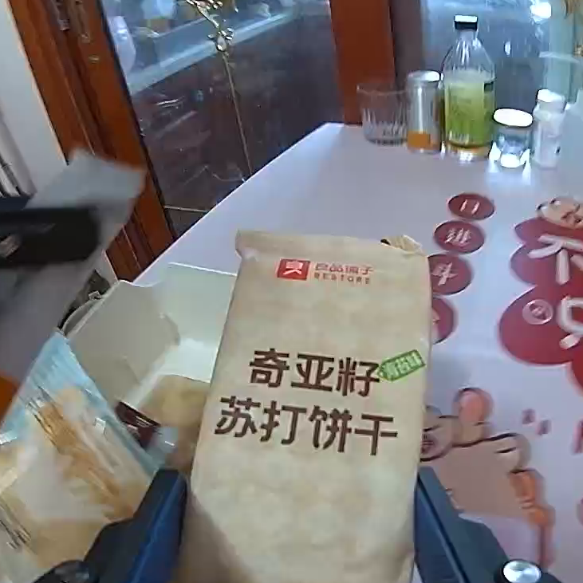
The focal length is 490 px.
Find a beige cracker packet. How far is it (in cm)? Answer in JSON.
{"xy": [294, 567], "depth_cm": 10.4}
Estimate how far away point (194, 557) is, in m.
0.10
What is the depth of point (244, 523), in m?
0.11
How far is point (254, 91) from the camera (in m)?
0.82
